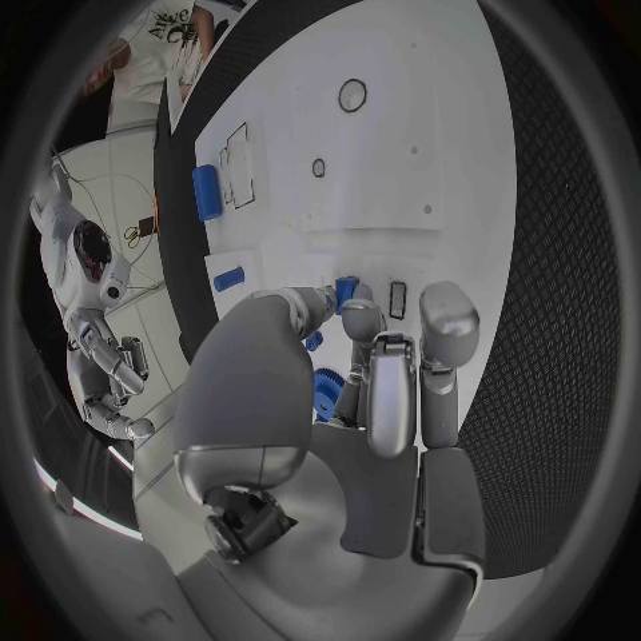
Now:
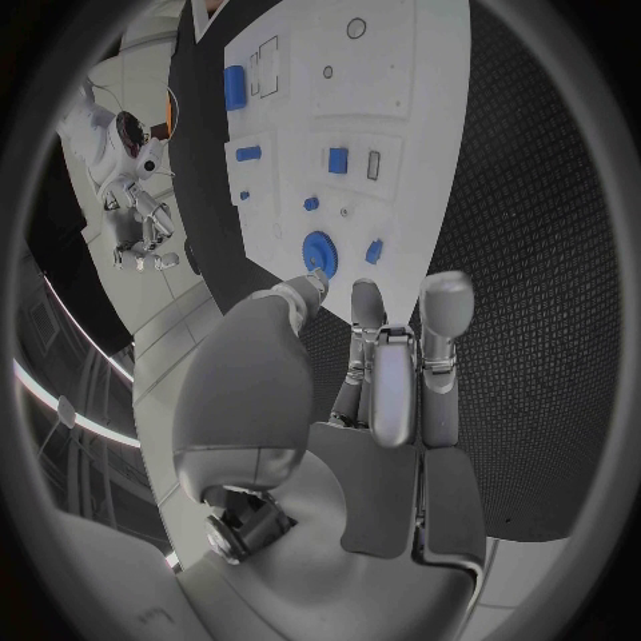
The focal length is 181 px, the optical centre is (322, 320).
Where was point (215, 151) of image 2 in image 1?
[198, 259]
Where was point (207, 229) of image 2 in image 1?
[199, 335]
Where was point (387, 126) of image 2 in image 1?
[413, 245]
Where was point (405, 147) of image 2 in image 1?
[439, 274]
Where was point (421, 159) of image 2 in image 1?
[461, 289]
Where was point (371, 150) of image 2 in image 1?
[393, 282]
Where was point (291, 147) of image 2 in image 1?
[281, 271]
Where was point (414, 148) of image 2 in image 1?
[452, 275]
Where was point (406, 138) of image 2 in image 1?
[441, 260]
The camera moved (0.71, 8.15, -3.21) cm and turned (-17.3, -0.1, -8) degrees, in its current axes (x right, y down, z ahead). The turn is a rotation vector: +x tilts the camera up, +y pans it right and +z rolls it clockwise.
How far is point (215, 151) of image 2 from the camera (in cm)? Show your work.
Match in image 1: (198, 259)
Lens distortion: too large to triangulate
Depth by eye ≈ 30.0 cm
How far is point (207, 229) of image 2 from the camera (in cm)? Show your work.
Match in image 1: (199, 335)
Lens distortion: too large to triangulate
Depth by eye ≈ 50.7 cm
